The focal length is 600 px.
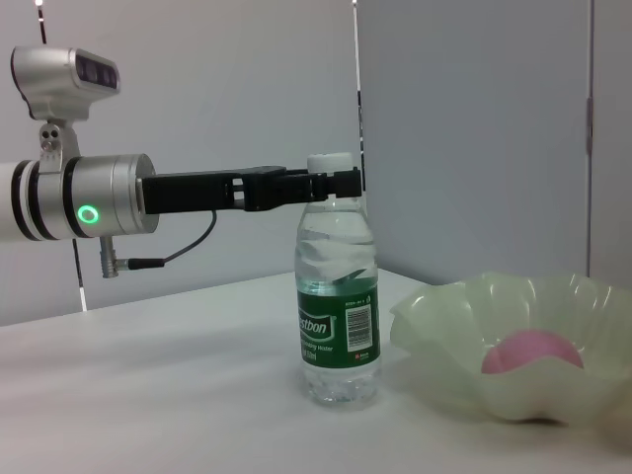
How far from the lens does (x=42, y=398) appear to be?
0.48 m

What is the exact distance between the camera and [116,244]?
2.475 ft

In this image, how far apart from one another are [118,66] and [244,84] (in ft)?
0.51

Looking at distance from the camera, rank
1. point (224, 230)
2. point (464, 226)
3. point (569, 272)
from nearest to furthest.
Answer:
point (569, 272) < point (464, 226) < point (224, 230)

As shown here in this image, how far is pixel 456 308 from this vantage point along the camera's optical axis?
0.52 metres

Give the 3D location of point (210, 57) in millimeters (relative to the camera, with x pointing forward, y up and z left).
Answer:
(763, 229, 142)

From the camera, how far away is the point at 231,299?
72.7 centimetres

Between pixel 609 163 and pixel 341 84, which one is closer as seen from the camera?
pixel 609 163

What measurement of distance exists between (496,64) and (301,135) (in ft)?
1.00

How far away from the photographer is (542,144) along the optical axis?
566mm

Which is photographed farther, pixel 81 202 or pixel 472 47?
pixel 472 47

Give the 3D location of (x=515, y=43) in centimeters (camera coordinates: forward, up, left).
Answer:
(57.8, 18.6, -18.5)

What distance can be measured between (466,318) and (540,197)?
0.496ft

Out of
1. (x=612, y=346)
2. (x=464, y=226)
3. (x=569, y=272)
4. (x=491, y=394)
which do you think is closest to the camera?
(x=491, y=394)

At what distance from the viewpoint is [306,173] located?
42.2 cm

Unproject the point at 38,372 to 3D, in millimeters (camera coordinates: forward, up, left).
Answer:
(534, -119, 252)

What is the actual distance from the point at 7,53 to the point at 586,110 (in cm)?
60.3

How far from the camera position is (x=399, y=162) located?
0.79m

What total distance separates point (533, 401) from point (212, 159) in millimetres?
534

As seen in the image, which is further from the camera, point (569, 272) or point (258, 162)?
point (258, 162)

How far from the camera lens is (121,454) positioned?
0.38 metres

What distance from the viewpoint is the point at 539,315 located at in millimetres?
517

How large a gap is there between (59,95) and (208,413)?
241 mm
